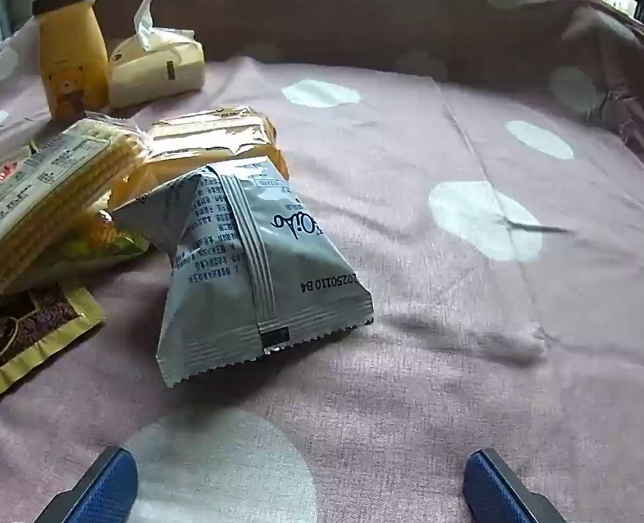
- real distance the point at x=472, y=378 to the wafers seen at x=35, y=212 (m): 0.173
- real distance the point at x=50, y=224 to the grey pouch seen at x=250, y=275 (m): 0.090
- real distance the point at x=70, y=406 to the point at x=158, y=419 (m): 0.034
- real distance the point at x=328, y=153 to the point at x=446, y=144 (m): 0.090
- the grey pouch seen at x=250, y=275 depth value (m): 0.114
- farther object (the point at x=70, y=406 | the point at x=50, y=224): point at x=50, y=224
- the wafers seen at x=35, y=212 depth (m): 0.122
